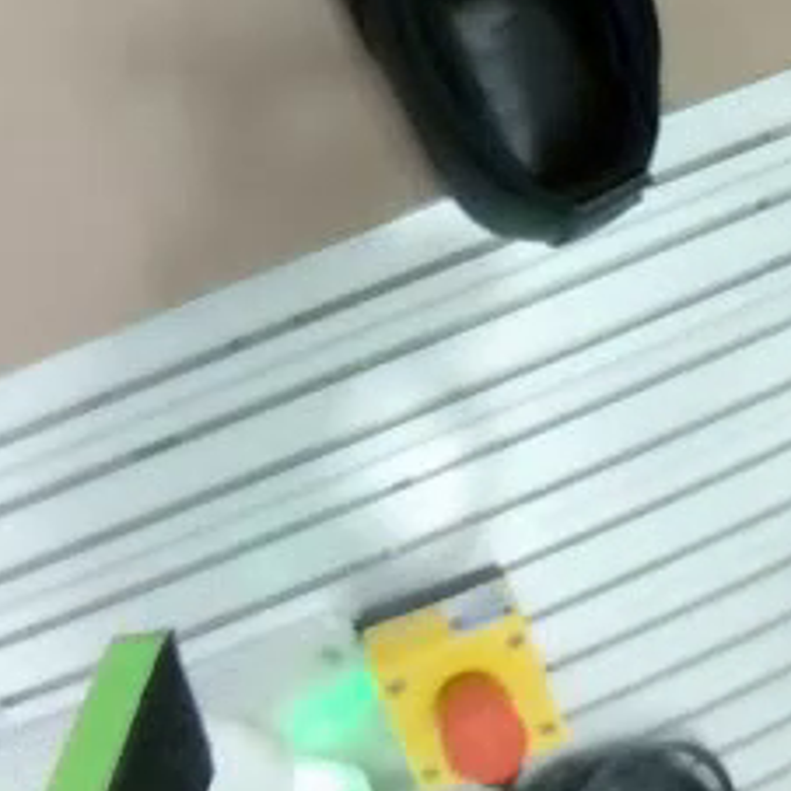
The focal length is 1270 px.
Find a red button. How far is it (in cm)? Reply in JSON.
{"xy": [484, 733], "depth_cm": 50.9}
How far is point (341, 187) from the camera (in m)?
0.424
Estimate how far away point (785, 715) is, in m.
0.654
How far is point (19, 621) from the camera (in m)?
0.560
